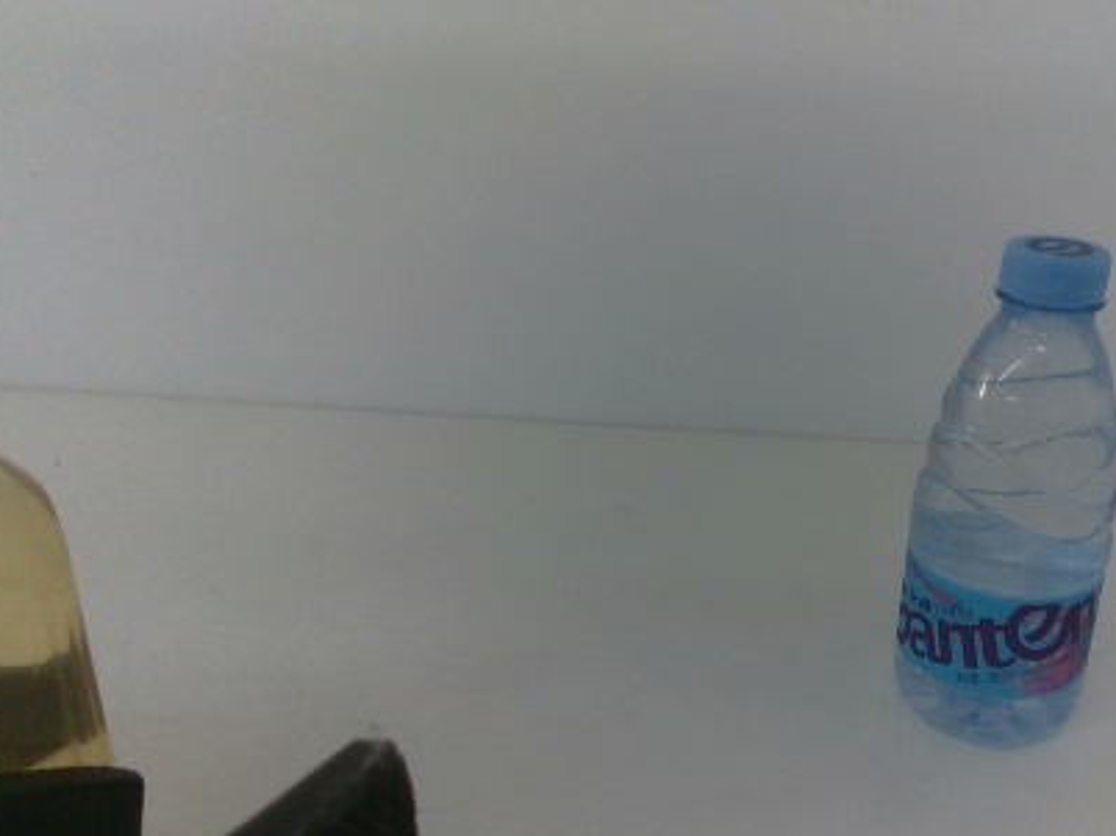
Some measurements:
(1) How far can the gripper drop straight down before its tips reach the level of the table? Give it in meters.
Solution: 0.172 m
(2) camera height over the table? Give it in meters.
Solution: 0.253 m
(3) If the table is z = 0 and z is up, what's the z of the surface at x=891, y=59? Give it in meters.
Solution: 0.180 m
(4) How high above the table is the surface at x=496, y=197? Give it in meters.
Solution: 0.103 m
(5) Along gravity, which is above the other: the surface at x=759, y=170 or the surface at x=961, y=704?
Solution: the surface at x=759, y=170
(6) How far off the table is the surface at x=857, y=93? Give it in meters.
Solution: 0.164 m
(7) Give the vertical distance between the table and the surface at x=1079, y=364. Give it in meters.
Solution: 0.132 m
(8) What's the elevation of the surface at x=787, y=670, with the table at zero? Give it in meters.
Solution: 0.000 m
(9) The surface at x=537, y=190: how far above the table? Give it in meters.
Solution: 0.108 m
